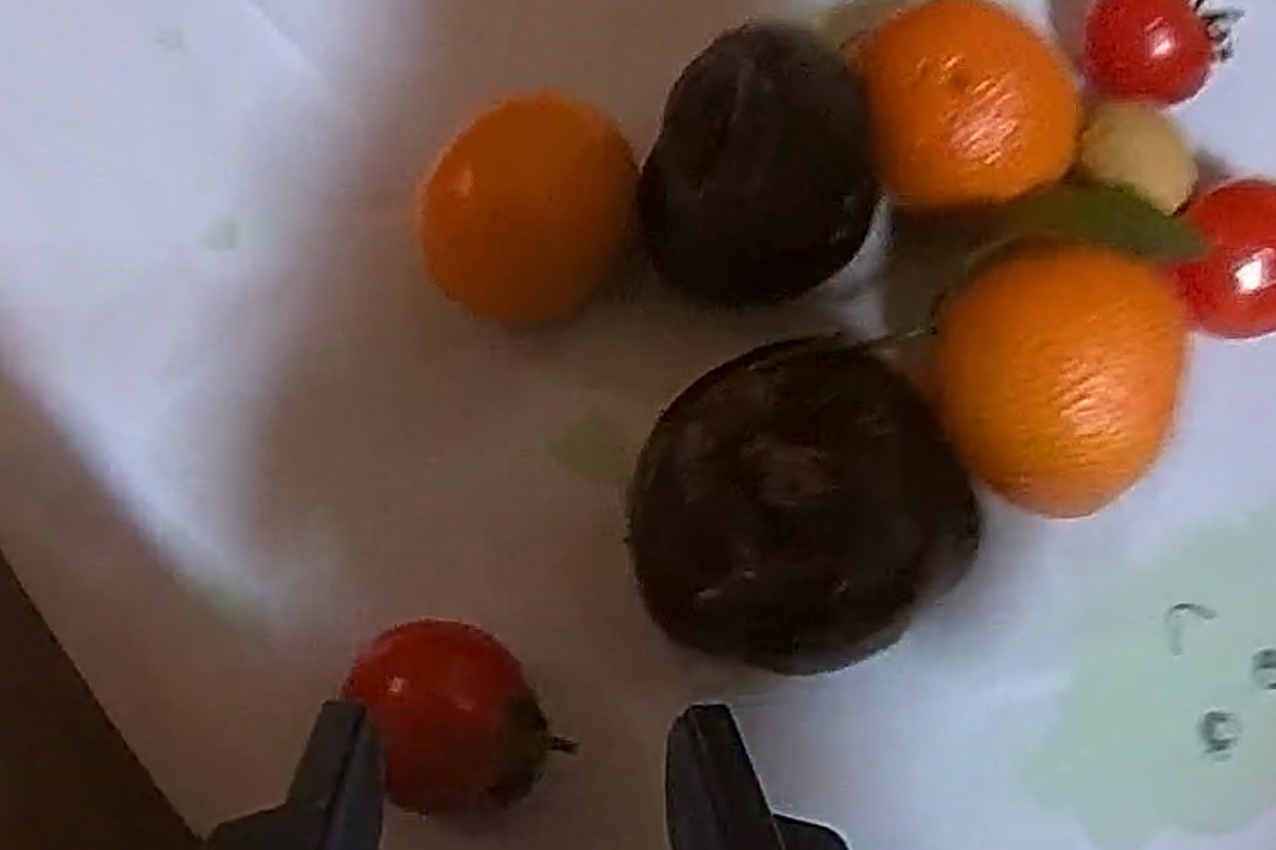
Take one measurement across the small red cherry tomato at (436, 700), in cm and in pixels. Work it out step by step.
True size: about 3.0 cm
Edges: (391, 626), (502, 807)
Apparent size = sqrt((502 - 391)^2 + (807 - 626)^2) = 212 px
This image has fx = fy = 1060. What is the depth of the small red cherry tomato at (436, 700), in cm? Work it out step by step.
Distance from the camera = focal length * true size / apparent size = 1060 * 3.0 / 212 = 15.0 cm
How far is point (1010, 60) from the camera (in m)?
0.143
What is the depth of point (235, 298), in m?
0.192
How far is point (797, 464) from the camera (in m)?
0.136
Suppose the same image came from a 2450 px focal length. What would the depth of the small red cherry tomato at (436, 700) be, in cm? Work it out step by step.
Distance from the camera = focal length * true size / apparent size = 2450 * 3.0 / 212 = 34.7 cm
